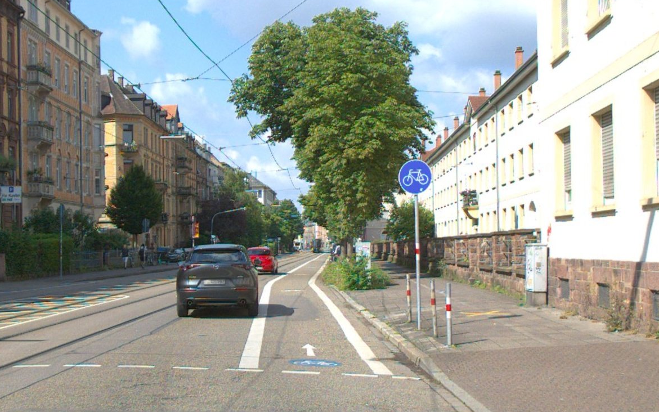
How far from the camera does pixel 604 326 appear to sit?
44.4 feet

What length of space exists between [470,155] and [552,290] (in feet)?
173

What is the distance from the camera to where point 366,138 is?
1436 inches

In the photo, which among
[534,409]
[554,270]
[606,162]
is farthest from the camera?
[554,270]

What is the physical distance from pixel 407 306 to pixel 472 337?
253 inches

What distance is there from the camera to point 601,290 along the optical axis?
48.3ft

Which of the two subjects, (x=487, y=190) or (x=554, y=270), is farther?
(x=487, y=190)

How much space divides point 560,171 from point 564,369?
29.3ft

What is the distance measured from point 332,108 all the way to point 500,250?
41.3ft

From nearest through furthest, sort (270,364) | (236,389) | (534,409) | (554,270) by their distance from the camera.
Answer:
(534,409) < (236,389) < (270,364) < (554,270)

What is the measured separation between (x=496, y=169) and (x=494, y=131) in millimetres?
3063

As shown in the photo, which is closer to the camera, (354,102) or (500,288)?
(500,288)

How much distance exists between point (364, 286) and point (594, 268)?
1444 cm

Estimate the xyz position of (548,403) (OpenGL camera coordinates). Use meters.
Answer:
(2.14, -1.84, -9.01)

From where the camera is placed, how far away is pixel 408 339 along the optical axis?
14.7m

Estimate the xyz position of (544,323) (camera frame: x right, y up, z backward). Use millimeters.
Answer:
(3625, -1895, -15668)

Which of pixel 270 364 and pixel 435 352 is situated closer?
pixel 270 364

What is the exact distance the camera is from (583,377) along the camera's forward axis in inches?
402

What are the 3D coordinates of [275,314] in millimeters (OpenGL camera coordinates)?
(-1166, -2236, -19605)

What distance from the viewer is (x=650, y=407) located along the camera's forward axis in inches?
335

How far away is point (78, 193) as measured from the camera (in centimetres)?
7482

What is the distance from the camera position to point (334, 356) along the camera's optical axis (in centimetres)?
1296

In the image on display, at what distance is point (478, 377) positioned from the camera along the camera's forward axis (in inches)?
426
